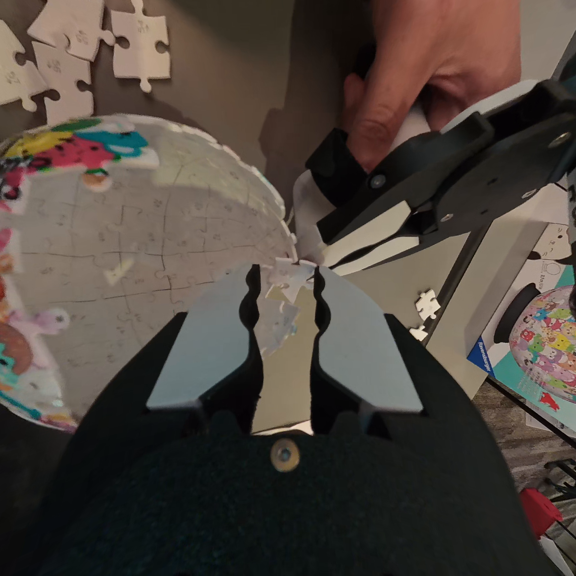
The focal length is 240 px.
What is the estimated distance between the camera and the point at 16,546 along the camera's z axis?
213 millimetres

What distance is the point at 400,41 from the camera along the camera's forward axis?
97mm

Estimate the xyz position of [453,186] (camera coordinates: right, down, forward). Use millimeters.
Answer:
(67, -41, 98)

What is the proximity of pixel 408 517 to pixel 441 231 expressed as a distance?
138 millimetres

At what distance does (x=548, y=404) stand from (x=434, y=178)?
31.4 centimetres

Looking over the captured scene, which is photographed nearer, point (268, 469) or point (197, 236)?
point (268, 469)

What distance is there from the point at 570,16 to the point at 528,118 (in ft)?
0.799

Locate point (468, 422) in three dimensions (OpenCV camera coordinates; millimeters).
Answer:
(44, 33, 59)

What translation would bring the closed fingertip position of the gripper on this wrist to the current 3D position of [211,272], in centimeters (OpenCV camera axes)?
(-5.1, 0.0, 1.8)

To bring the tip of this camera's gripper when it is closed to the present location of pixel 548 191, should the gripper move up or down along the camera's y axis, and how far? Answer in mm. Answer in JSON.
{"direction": "up", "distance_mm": 95}

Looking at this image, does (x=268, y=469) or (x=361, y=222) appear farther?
(x=361, y=222)

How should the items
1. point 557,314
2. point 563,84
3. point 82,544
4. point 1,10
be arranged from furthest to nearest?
point 557,314
point 1,10
point 563,84
point 82,544

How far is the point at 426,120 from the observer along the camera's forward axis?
13.0 centimetres

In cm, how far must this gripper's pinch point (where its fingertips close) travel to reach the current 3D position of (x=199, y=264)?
6.4

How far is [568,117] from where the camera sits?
0.261 feet

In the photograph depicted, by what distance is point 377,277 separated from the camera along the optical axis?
0.786ft

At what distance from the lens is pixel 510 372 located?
28.8 cm

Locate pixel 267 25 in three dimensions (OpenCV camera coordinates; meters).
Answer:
(-0.012, -0.157, 0.145)

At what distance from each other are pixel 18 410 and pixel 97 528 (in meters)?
0.043

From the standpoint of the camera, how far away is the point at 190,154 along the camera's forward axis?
74 millimetres

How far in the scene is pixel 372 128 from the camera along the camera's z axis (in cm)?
11.0

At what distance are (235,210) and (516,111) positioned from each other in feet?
0.378

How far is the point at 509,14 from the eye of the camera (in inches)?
3.94

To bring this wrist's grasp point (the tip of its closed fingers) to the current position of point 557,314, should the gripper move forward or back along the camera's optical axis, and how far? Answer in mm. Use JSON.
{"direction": "forward", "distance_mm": 118}

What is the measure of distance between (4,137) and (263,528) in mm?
211

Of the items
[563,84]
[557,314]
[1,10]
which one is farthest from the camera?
[557,314]

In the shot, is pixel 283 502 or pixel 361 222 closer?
pixel 283 502
